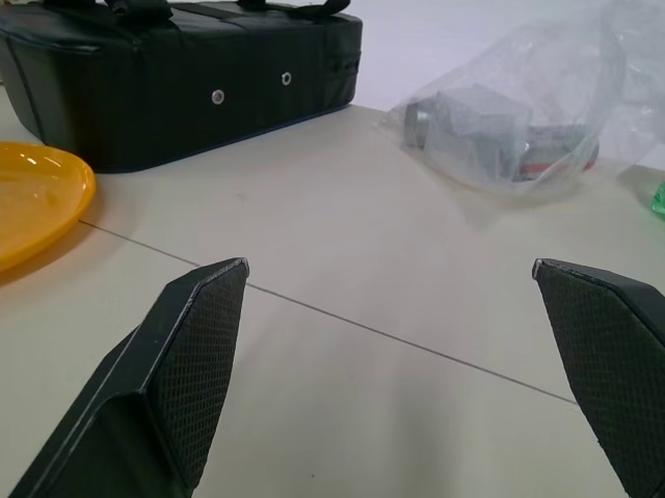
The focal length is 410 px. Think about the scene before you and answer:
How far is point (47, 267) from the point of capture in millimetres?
258

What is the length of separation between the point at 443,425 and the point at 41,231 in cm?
25.9

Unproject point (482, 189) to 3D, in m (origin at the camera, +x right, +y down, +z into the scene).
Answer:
(0.162, -0.062, 0.426)

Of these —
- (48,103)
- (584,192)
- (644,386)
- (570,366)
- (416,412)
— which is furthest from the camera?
(584,192)

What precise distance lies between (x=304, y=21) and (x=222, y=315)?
19.52 inches

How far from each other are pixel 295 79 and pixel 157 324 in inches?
19.14

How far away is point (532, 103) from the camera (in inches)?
15.73

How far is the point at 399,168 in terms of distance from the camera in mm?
453

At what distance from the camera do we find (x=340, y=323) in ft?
0.796

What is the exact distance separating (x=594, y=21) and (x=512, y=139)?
14.9 cm

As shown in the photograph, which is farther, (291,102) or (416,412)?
(291,102)

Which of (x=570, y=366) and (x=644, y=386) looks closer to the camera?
(x=644, y=386)

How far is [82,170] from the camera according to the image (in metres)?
0.325

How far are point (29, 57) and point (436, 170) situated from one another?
1.274ft

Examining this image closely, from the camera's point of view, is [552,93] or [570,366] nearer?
[570,366]

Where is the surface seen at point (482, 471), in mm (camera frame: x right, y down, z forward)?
(64, 92, 167)

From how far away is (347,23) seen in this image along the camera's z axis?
52.6 cm

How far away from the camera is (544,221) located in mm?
390

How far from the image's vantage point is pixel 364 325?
0.243 m

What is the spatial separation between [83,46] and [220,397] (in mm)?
333

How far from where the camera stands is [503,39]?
44.7 centimetres

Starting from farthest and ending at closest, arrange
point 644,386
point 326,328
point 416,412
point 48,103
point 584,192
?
point 584,192
point 48,103
point 326,328
point 416,412
point 644,386

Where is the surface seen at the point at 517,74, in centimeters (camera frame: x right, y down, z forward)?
(19.8, -18.1, 42.1)
